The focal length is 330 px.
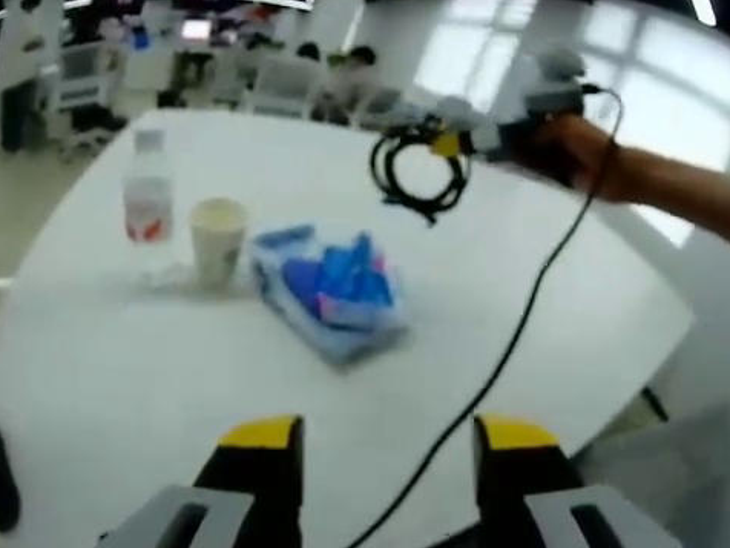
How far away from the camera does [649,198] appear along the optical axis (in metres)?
0.21

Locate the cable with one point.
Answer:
(414,175)

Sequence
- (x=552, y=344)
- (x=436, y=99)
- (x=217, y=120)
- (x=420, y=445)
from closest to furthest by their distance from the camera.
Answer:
(x=420, y=445) → (x=552, y=344) → (x=217, y=120) → (x=436, y=99)

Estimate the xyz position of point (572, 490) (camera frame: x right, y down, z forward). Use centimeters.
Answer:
(5.1, 5.4, 5.6)

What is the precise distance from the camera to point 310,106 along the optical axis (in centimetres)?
225.0

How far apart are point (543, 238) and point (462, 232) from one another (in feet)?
1.19

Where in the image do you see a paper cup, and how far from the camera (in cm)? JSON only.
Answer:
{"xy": [215, 241], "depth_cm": 30.3}

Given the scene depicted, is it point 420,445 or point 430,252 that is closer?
point 420,445

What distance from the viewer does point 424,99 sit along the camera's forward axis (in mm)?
3978

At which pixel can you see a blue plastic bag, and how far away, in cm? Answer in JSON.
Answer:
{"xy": [330, 287], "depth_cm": 36.1}

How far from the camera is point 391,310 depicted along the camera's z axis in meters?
0.36

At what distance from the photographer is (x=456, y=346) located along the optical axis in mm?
386

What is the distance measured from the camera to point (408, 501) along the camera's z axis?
21.8 centimetres

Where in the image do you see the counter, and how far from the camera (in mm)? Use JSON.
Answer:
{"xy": [115, 367], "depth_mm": 226}

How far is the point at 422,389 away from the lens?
1.046ft

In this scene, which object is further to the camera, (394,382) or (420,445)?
(394,382)

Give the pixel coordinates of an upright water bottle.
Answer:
[146,198]

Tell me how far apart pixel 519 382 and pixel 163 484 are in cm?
39.6

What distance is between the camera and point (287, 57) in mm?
1917

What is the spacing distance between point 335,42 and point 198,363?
596.4 centimetres

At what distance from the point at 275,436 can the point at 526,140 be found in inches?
12.14

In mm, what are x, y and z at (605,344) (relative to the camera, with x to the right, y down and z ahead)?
(460, 134, 493)
